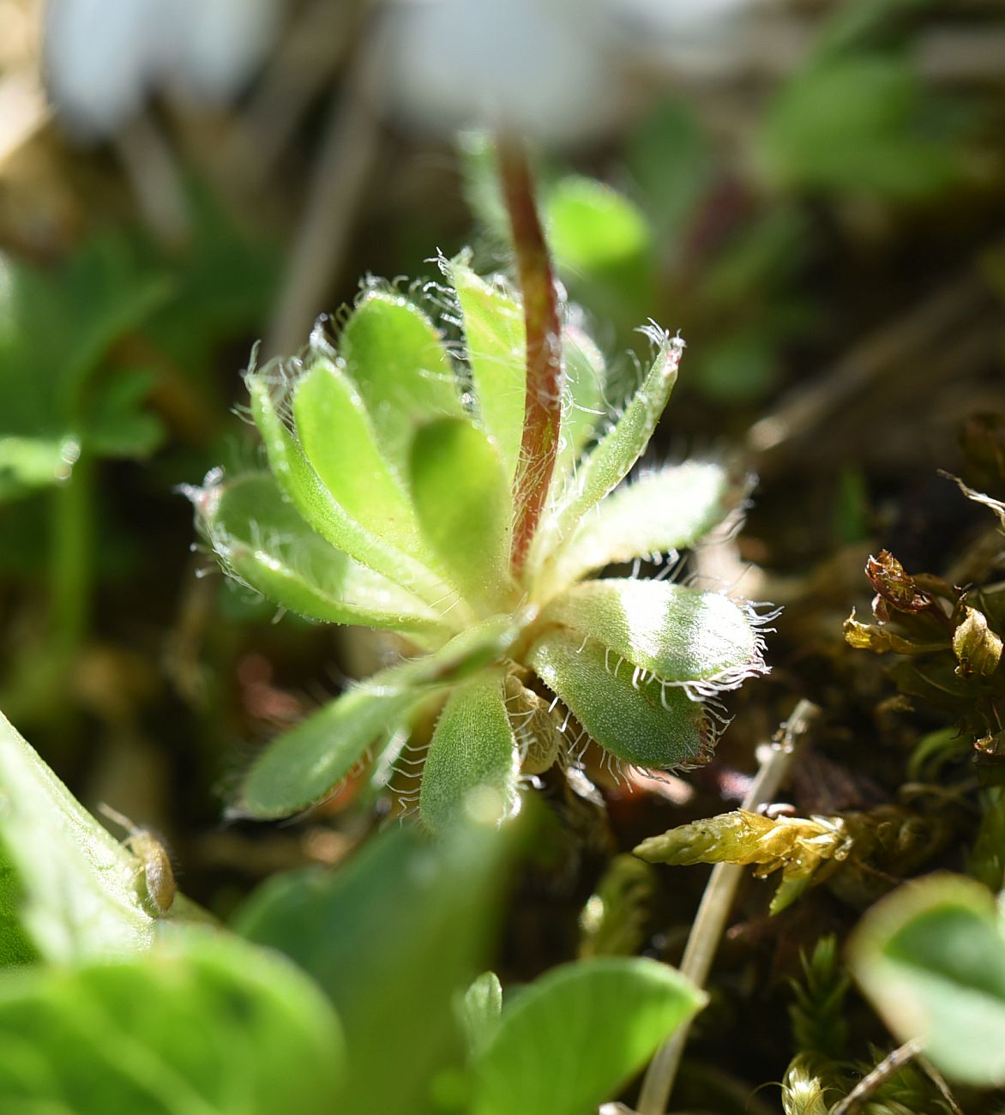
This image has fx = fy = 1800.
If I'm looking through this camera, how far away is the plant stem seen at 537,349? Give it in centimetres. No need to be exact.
4
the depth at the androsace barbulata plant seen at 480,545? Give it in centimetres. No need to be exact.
4
